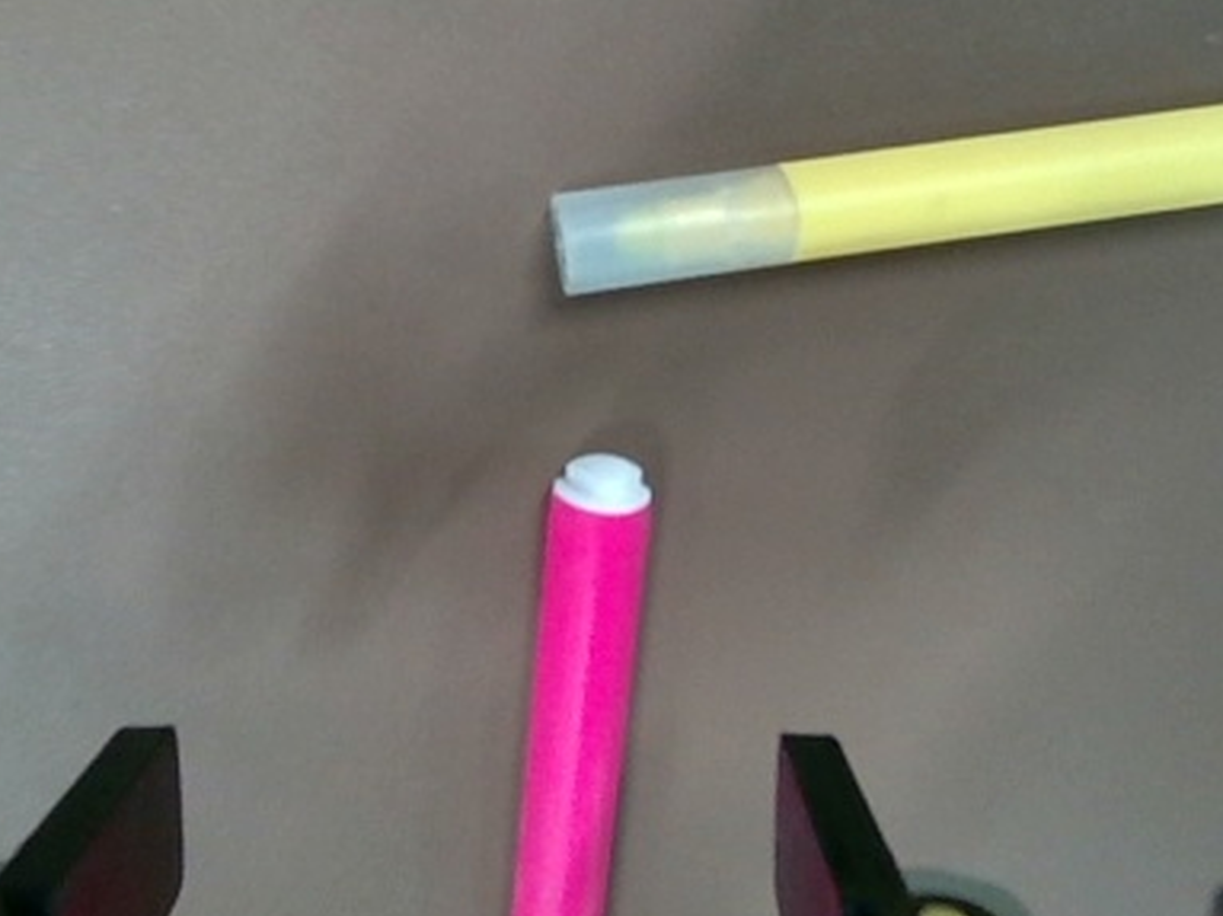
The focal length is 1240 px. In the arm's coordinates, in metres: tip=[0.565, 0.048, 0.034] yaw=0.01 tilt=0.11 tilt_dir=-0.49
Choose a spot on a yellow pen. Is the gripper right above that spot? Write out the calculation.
Yellow pen: at (972, 189)
Spot straight below the gripper: (477, 650)
Offset right in the picture ~ 0.078 m
Offset up in the picture ~ 0.074 m
Picture right, in the arm's axes = (cos(yaw), sin(yaw)) = (cos(0.01), sin(0.01)) = (1.000, 0.010)
Picture up, in the arm's axes = (-sin(yaw), cos(yaw)) = (-0.010, 1.000)
Move = offset right * picture right + offset up * picture up = 0.078 * (1.000, 0.010) + 0.074 * (-0.010, 1.000) = (0.077, 0.075) m
New position = tip + move = (0.565, 0.048) + (0.077, 0.075) = (0.642, 0.123) m
Distance to move = sqrt(0.077**2 + 0.075**2) = 0.107 m
Lined up (within 0.02 m)? 0.107 >= 0.02, so no
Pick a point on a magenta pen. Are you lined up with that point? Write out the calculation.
Magenta pen: at (582, 786)
Spot straight below the gripper: (477, 650)
Offset right in the picture ~ 0.016 m
Offset up in the picture ~ -0.022 m
Picture right, in the arm's axes = (cos(yaw), sin(yaw)) = (cos(0.01), sin(0.01)) = (1.000, 0.010)
Picture up, in the arm's axes = (-sin(yaw), cos(yaw)) = (-0.010, 1.000)
Move = offset right * picture right + offset up * picture up = 0.016 * (1.000, 0.010) + (-0.022) * (-0.010, 1.000) = (0.016, -0.022) m
New position = tip + move = (0.565, 0.048) + (0.016, -0.022) = (0.581, 0.026) m
Distance to move = sqrt(0.016**2 + (-0.022)**2) = 0.027 m
Lined up (within 0.02 m)? 0.027 >= 0.02, so no
